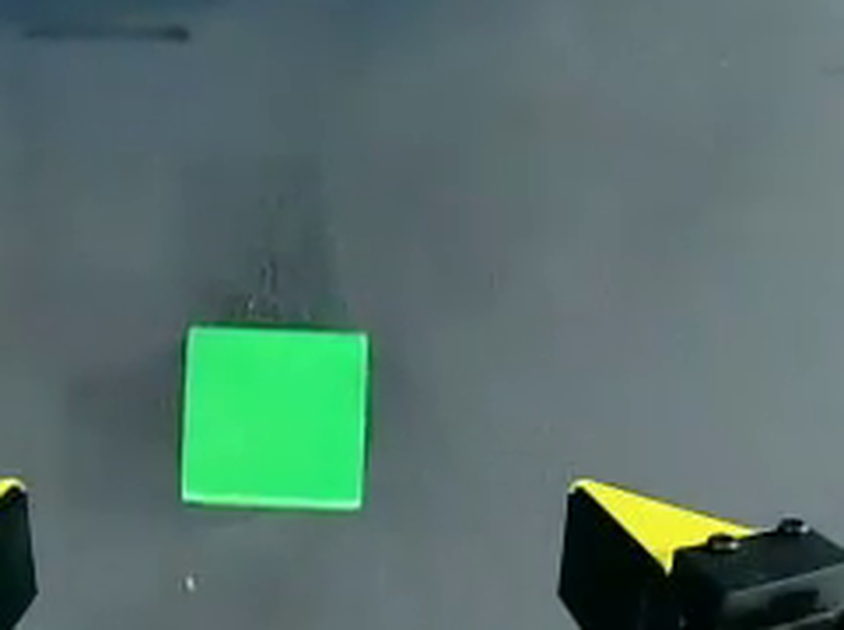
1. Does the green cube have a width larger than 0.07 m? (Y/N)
N
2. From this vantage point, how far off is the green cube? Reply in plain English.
Looking through the camera, the green cube is about 0.115 m away.
